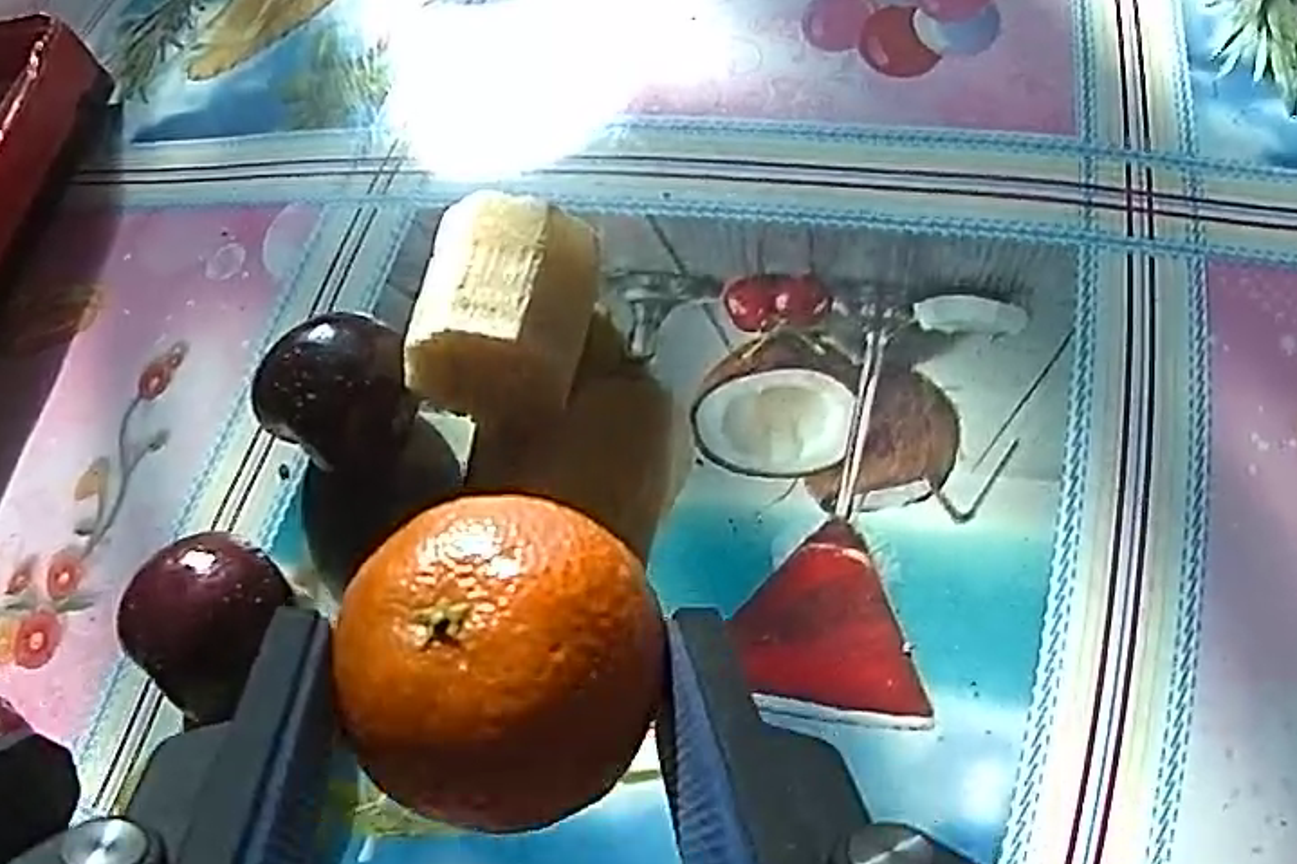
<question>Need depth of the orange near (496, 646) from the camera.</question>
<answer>It's roughly 0.108 meters from the lens.</answer>
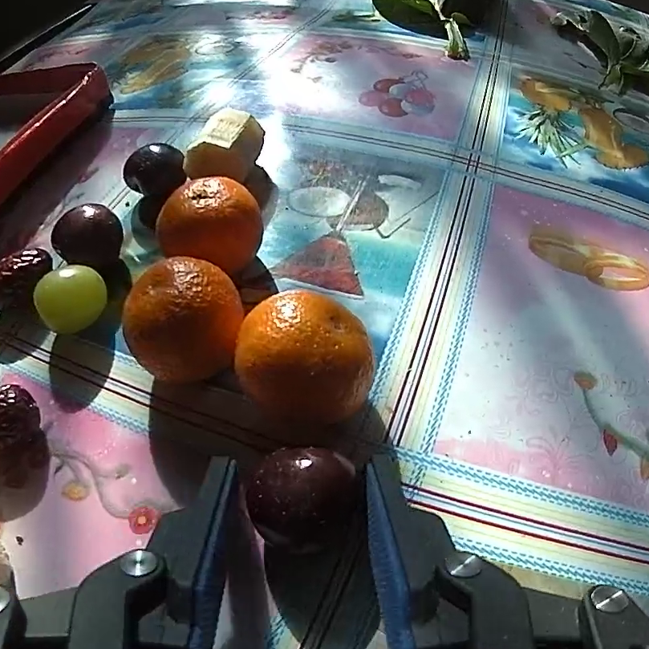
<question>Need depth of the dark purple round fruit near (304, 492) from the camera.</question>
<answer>It's roughly 0.105 meters from the lens.</answer>
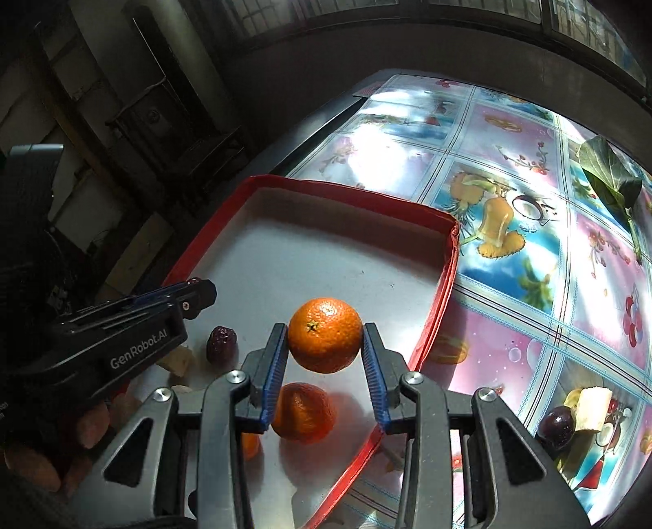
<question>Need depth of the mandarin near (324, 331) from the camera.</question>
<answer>It's roughly 0.106 meters from the lens.</answer>
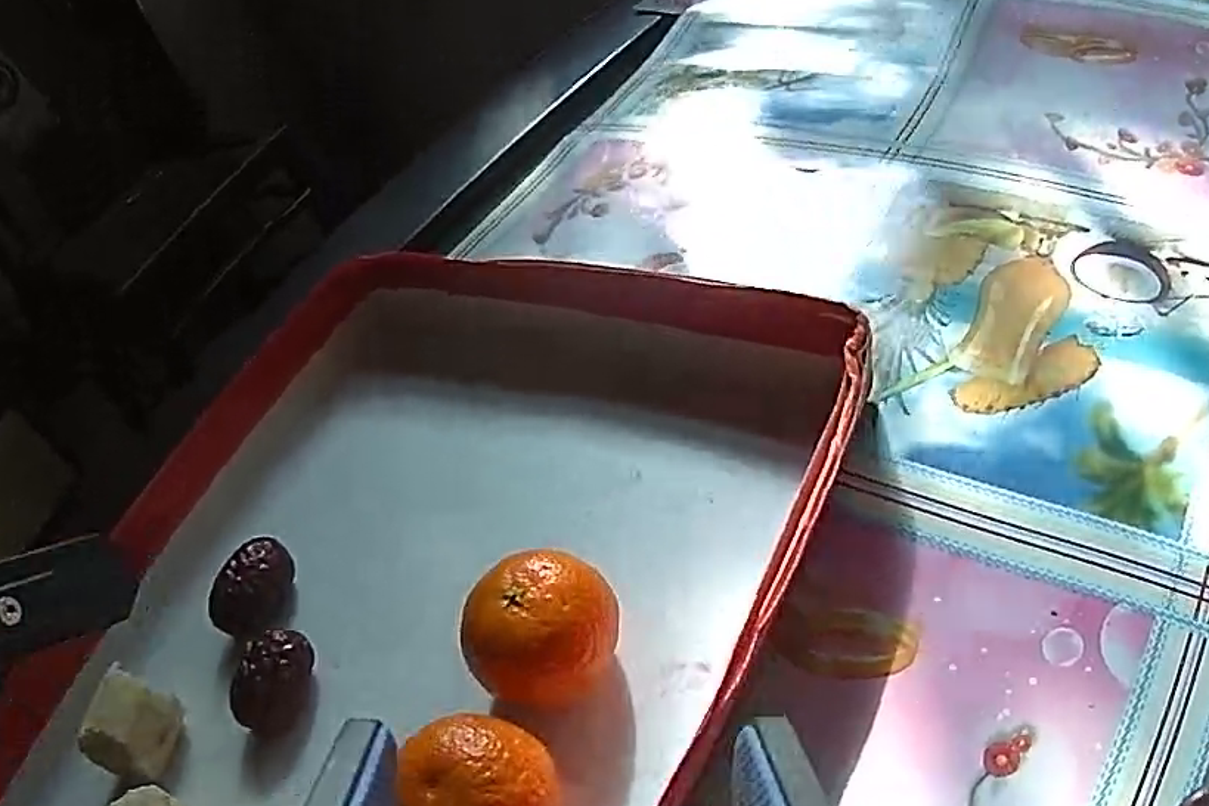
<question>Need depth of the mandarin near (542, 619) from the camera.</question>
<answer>It's roughly 0.194 meters from the lens.</answer>
